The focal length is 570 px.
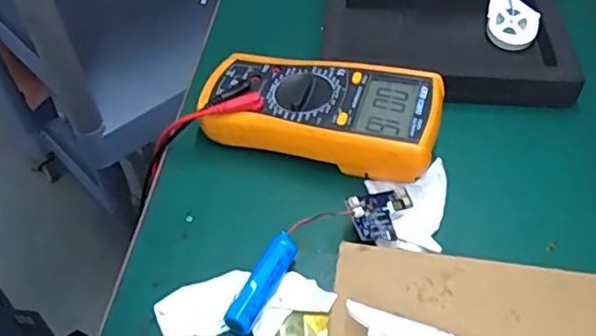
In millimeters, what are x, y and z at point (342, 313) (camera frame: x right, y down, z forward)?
(28, 90, 356)

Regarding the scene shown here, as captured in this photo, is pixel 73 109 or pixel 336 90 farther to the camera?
pixel 73 109

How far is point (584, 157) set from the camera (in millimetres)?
464

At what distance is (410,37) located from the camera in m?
0.539

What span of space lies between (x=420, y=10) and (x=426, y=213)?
22.5 cm

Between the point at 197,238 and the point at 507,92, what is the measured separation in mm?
277

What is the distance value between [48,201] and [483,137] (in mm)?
1127

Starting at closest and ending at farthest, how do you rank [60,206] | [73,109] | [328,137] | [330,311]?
[330,311] → [328,137] → [73,109] → [60,206]

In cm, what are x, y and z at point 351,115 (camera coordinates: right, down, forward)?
(3.9, -3.9, 41.8)

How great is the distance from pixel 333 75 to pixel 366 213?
12.0 centimetres

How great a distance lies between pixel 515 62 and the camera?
0.502m

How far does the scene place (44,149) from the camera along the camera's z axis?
4.090 ft

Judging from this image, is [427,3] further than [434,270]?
Yes

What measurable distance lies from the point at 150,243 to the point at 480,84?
29.1 centimetres

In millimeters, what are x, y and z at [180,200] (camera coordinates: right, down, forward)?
(-86, 24, 425)

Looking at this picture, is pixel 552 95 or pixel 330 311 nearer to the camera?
pixel 330 311

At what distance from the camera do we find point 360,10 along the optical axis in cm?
55.0

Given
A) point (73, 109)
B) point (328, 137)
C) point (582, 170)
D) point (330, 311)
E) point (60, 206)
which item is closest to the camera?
point (330, 311)

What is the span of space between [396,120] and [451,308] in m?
0.138

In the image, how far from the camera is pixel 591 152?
0.467 metres

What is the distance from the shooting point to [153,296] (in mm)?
378

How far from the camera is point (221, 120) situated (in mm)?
429

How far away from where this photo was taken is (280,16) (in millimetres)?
576
